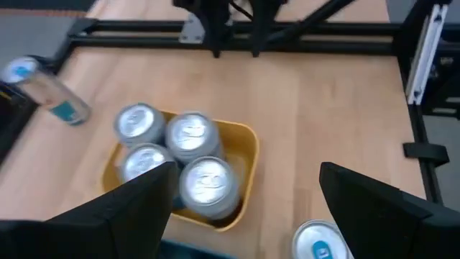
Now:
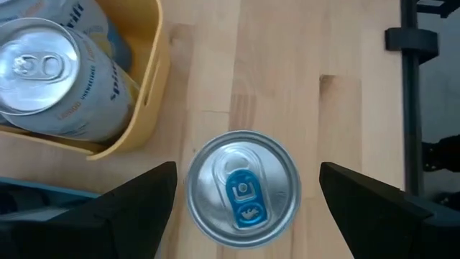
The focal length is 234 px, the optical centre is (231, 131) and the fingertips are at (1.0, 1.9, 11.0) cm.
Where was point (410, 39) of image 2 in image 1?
[423, 151]
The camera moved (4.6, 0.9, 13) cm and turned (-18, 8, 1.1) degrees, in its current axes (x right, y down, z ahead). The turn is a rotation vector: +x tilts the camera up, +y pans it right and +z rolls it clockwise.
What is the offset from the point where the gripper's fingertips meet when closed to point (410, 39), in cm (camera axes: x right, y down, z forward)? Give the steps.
Match in image 1: (423, 151)
Lens distortion: small
Without the rotation = (423, 151) rotated by (18, -8, -1.1) degrees = (377, 75)
Disparity in y = 75 − 39 = 36 px
Pixels from centre = 75 − 131 = -56 px
Depth = (focal length × move down − pixels from centre × move ahead) / disparity = (234 × 0.9 − (-56) × 13) / 36 = (210.6 − (-728)) / 36 = 938.6 / 36 = 26.1 cm
Right of the camera ≈ 20.2 cm
Down from the camera ≈ -10.4 cm
Offset = (right, down, depth) − fingertips = (20.2, -10.4, 26.1) − (1.0, 1.9, 11.0) = (19.2, -12.3, 15.1) cm
Between the fingers? no
